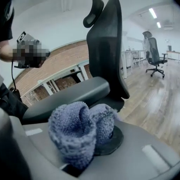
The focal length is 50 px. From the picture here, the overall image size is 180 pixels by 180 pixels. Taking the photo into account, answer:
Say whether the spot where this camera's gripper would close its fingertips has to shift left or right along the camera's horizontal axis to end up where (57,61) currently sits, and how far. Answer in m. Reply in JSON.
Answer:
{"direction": "left", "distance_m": 0.920}

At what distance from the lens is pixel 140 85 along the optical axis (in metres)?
0.912

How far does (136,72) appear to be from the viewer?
144.2 centimetres

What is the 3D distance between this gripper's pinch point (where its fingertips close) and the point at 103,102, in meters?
0.203

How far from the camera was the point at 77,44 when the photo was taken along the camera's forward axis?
50.61 inches

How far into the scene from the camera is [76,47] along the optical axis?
1315 mm

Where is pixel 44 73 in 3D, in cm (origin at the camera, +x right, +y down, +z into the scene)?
(-135.3, -48.0, 125.7)

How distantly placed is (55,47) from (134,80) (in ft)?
7.438

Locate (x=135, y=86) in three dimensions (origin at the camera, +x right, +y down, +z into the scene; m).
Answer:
(0.989, -0.073, 0.946)

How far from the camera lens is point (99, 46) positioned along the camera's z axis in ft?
1.006

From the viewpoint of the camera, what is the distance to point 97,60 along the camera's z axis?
384 mm

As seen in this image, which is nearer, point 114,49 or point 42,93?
point 114,49

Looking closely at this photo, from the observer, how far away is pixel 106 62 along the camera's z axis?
11.43 inches

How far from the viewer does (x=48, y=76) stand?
1.332 metres

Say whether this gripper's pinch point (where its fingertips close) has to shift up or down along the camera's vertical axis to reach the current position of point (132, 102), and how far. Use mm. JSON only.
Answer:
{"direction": "down", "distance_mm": 144}

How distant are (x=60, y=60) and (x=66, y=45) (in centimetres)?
47.6

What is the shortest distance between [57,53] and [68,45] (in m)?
0.401

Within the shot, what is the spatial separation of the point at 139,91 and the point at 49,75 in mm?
2272

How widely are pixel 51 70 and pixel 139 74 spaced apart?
2.667 m

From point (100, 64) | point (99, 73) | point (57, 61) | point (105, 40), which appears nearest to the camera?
point (105, 40)

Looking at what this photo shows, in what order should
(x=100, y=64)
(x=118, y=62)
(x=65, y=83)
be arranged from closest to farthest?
(x=118, y=62) < (x=100, y=64) < (x=65, y=83)

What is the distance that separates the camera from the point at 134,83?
3.452 feet

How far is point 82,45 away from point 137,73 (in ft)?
6.475

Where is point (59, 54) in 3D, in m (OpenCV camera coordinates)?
(-0.879, -1.005, 1.236)

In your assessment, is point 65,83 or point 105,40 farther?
point 65,83

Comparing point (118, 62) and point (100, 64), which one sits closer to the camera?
point (118, 62)

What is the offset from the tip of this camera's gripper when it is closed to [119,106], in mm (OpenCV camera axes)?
(167, 37, 155)
